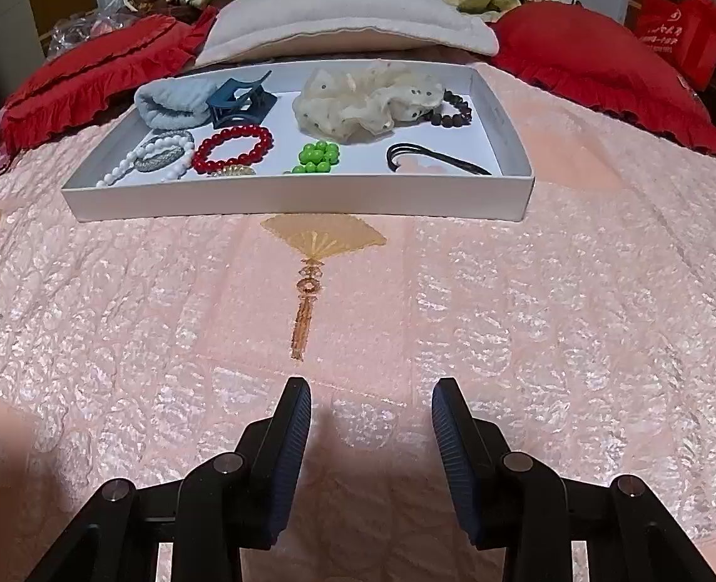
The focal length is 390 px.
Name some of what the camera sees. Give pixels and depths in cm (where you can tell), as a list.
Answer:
- dark bead bracelet (454, 110)
- red bead bracelet (233, 148)
- black curved hairpin (433, 158): 27.0 cm
- shallow white tray (298, 207): 23.3 cm
- cream dotted scrunchie (367, 107): 27.4 cm
- pink quilted bedspread (423, 323): 18.1 cm

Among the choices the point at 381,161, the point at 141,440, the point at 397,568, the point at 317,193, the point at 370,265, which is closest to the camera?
the point at 397,568

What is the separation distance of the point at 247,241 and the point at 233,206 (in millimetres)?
33

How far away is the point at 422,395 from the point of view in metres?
0.158

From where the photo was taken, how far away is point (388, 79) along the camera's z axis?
0.977ft

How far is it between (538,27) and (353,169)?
39.1cm

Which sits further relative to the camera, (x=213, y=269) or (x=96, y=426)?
(x=213, y=269)

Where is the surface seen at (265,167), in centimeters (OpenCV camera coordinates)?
(-6.8, -9.0, 26.6)

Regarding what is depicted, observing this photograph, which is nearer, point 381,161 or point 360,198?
point 360,198

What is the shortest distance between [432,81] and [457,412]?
309 millimetres

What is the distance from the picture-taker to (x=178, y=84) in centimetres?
30.8

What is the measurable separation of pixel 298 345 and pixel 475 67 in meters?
0.391

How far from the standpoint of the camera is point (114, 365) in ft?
0.550

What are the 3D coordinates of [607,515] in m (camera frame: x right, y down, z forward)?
(0.054, 0.049, 0.061)

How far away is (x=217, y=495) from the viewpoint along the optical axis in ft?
0.219

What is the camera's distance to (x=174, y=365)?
0.169 m

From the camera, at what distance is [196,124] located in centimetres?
32.2

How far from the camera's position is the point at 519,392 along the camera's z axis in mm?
156
